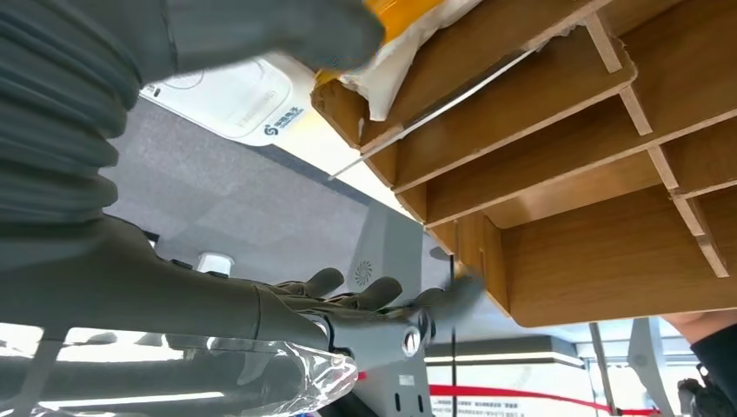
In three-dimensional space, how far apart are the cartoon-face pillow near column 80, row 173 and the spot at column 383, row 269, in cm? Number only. can't see any cartoon-face pillow
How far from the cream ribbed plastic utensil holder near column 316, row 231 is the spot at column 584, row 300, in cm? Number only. no cream ribbed plastic utensil holder in view
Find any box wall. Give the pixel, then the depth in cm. column 608, row 261, 17.7 cm
